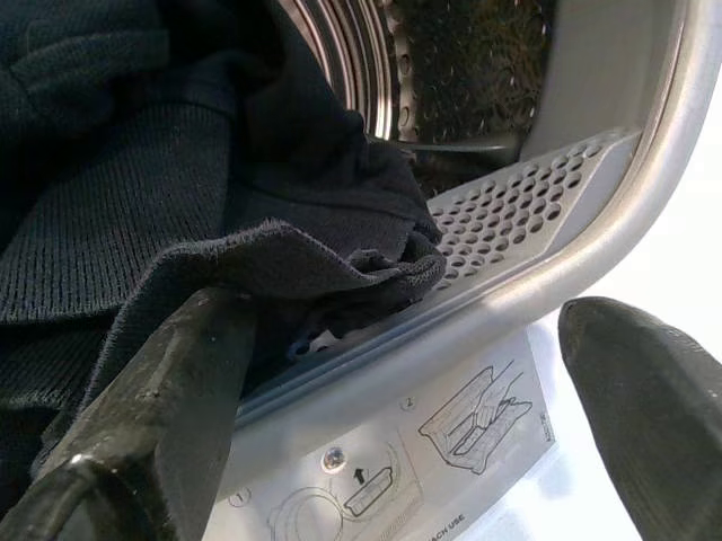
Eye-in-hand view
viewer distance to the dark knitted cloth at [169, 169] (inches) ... 4.7
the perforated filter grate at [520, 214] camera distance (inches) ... 6.7
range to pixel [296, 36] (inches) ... 5.4
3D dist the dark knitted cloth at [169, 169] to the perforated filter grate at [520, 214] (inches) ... 4.7
